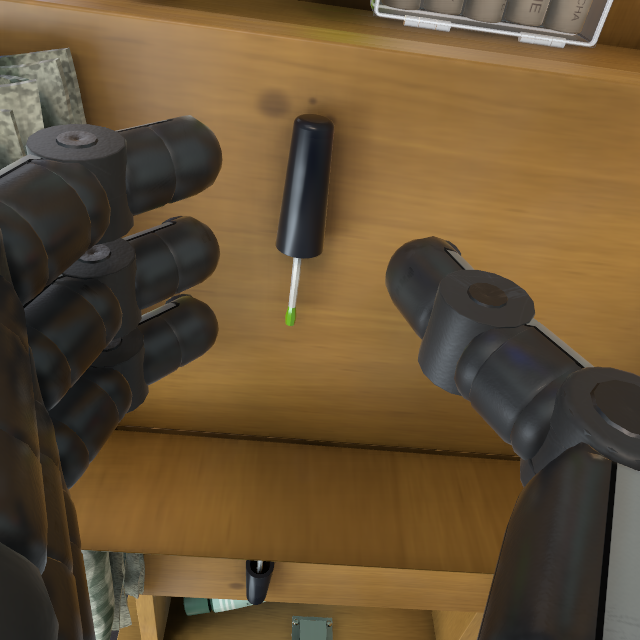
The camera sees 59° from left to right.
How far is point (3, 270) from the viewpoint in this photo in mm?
75

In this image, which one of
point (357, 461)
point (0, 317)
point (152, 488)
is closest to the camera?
point (0, 317)

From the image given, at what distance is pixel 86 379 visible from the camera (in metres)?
0.117

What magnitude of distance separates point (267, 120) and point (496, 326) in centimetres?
10.4

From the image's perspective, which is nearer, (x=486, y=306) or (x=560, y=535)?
(x=560, y=535)

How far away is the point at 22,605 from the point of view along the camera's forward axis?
4.2 centimetres

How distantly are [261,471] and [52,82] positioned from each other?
0.556 feet

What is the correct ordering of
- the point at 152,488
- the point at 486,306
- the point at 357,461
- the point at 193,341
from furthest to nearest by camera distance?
the point at 357,461 → the point at 152,488 → the point at 193,341 → the point at 486,306

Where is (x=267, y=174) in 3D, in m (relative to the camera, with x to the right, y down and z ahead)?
(-0.017, -0.047, 0.184)

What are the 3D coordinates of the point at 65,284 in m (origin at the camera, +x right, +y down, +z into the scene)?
(-0.046, -0.006, 0.103)

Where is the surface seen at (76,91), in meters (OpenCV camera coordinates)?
(-0.070, -0.066, 0.164)

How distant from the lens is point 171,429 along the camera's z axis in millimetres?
263

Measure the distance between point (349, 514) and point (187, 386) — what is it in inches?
3.47

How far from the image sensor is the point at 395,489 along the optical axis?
0.830 feet

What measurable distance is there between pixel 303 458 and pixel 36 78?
180 mm

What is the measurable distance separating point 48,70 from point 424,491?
21.3cm

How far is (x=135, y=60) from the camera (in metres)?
0.162

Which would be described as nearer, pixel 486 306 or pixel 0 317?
pixel 0 317

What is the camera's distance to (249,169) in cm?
18.3

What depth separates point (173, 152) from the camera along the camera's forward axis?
0.348ft

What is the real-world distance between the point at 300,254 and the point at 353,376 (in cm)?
7.6

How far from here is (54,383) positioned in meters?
0.094

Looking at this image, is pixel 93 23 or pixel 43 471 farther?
pixel 93 23
